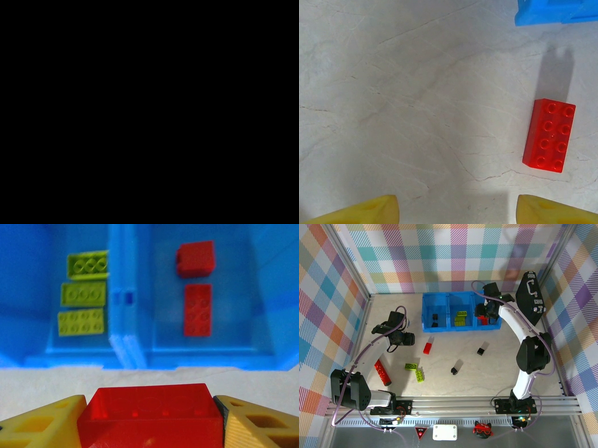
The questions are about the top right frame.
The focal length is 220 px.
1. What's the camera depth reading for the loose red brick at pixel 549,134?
The loose red brick at pixel 549,134 sits about 7.8 in away.
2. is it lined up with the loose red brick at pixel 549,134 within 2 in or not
nope
